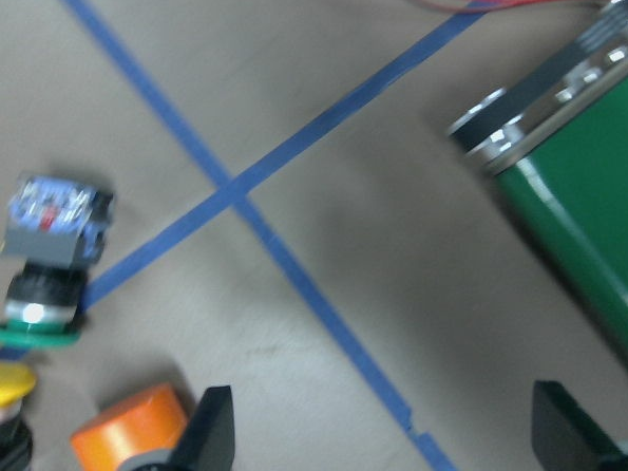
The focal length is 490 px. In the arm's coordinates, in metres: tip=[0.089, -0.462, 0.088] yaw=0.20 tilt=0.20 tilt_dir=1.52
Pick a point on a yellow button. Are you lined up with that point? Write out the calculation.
Yellow button: pixel (17, 378)
Spot straight below the gripper: (357, 344)
Gap right in the image ≈ -0.160 m
Gap up in the image ≈ -0.008 m
Image right, in the arm's axes = (cos(yaw), sin(yaw)) = (cos(0.20), sin(0.20)) = (0.980, 0.199)
Image up, in the arm's axes = (-sin(yaw), cos(yaw)) = (-0.199, 0.980)
Move = gap right * image right + gap up * image up = -0.160 * (0.980, 0.199) + (-0.008) * (-0.199, 0.980) = (-0.155, -0.040) m
Goal = tip + move = (0.089, -0.462) + (-0.155, -0.040) = (-0.066, -0.502) m
Distance to move = sqrt((-0.155)^2 + (-0.040)^2) = 0.160 m
Lined up (within 0.02 m)? 0.160 >= 0.02, so no
